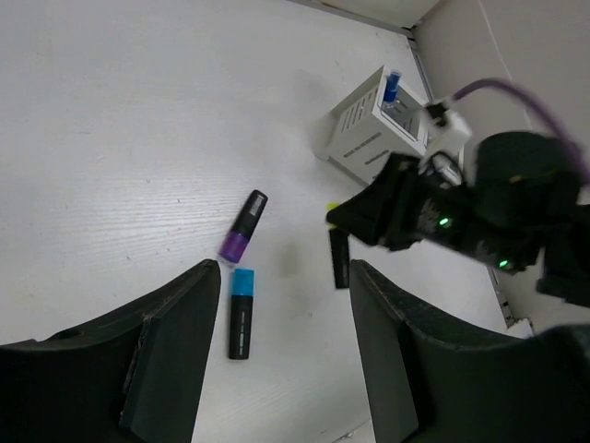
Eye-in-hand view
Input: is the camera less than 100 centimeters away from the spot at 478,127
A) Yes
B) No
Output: A) Yes
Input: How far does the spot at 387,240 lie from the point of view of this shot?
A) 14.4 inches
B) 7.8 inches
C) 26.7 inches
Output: A) 14.4 inches
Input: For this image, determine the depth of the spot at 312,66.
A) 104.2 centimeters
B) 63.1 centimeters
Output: B) 63.1 centimeters
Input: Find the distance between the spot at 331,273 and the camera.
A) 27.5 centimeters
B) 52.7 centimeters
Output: B) 52.7 centimeters
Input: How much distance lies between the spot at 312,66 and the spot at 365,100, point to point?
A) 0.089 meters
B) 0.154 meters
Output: B) 0.154 meters
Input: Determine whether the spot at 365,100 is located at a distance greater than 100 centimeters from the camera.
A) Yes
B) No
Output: B) No
